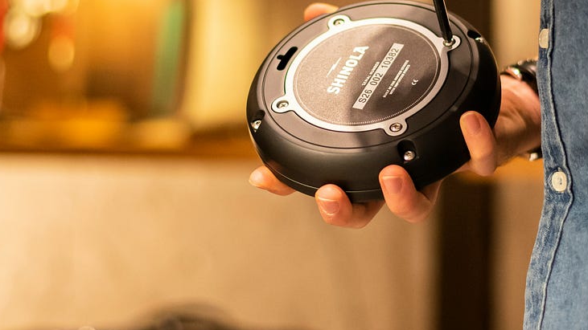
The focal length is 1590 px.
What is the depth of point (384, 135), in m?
0.72
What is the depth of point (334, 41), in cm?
78.4
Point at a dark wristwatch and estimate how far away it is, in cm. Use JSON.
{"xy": [531, 81], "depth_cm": 85.4}
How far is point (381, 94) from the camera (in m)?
0.74
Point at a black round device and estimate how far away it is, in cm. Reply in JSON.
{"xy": [369, 97], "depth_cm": 74.4}
